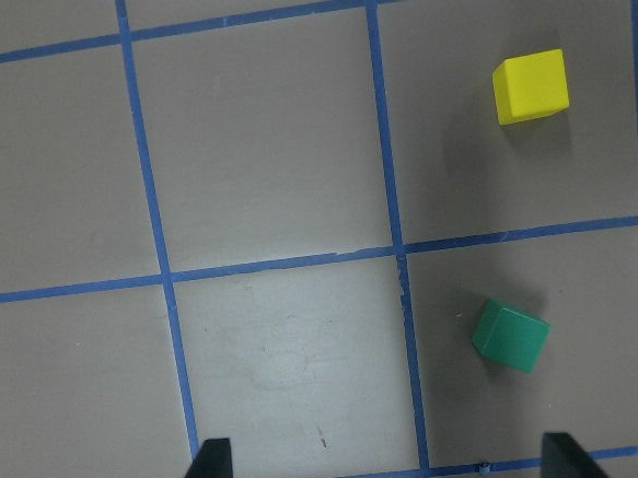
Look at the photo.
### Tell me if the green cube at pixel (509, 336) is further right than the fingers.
yes

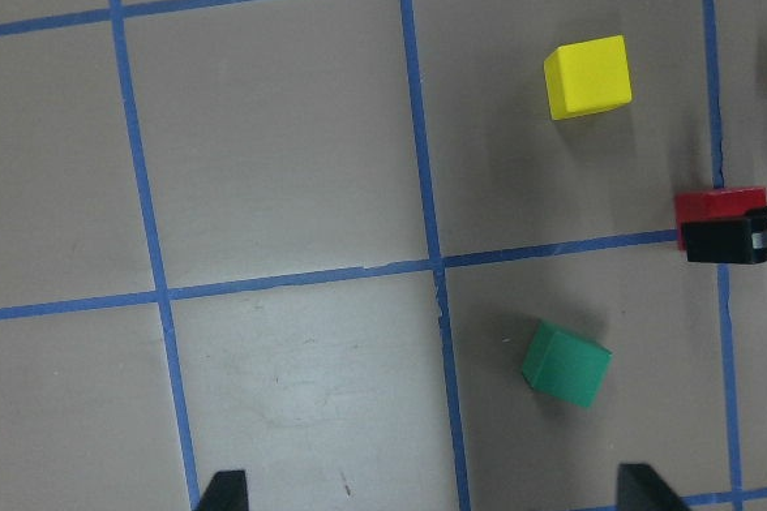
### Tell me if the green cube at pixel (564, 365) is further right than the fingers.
yes

